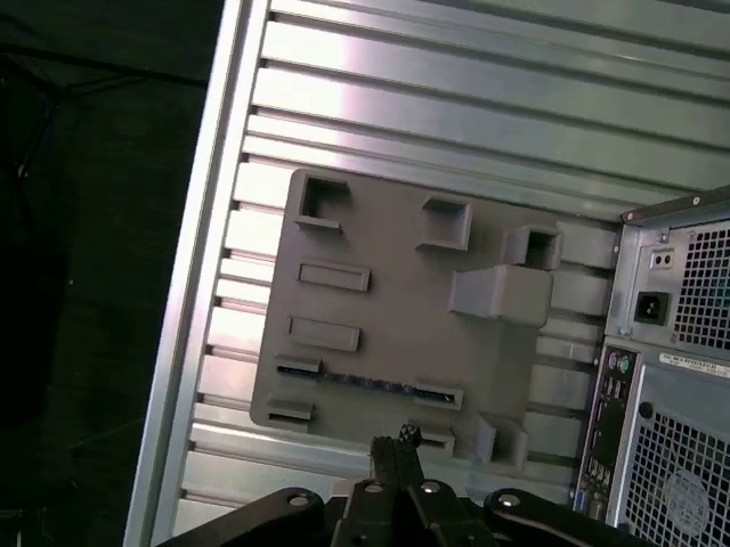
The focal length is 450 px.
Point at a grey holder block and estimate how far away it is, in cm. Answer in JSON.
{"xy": [505, 293], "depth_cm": 22.3}
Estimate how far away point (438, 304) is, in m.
0.360
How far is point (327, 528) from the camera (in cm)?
10.8
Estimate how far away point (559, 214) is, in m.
0.371
